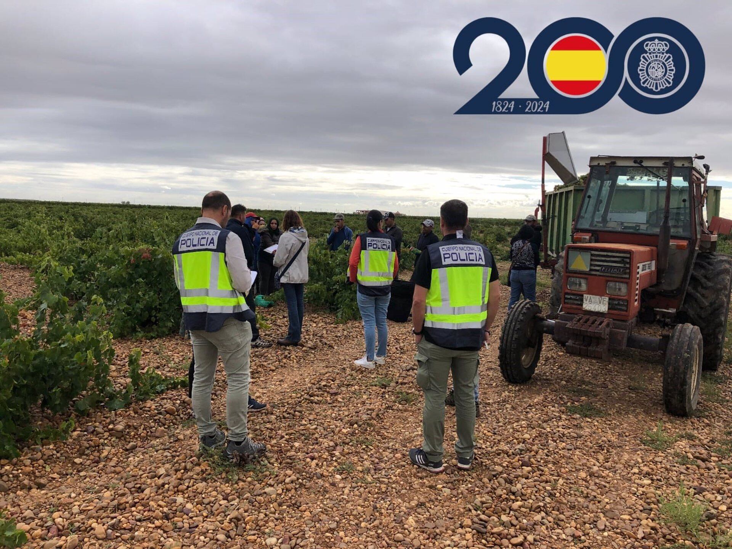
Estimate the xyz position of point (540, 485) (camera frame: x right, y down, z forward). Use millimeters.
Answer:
(1322, 1606, 3973)

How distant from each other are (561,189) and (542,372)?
4.55 metres

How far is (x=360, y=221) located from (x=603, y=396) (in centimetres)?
3999

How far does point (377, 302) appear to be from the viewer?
6602 mm

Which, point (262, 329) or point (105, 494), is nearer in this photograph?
point (105, 494)

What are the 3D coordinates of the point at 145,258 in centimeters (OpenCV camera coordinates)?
(-320, -23, 758)

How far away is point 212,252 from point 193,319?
50cm

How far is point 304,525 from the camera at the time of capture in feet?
11.1

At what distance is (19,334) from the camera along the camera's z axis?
4.27m

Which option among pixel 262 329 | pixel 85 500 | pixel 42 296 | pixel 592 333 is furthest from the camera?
pixel 262 329

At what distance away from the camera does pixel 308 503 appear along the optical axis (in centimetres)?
365

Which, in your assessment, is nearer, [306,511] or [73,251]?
[306,511]

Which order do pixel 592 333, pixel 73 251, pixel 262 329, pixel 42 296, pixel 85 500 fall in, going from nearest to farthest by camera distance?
pixel 85 500
pixel 42 296
pixel 592 333
pixel 262 329
pixel 73 251

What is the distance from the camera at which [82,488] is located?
3.70m

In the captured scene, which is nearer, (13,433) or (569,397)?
(13,433)

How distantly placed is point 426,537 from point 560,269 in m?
5.01

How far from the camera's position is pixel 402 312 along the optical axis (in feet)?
23.8

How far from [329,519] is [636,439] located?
3.11 meters

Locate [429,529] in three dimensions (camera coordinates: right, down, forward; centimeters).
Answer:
(41, 166, 342)

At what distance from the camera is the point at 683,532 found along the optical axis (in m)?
3.48

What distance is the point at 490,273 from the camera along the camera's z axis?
4020 mm

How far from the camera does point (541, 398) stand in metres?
5.80

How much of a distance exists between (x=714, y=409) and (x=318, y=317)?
606 cm
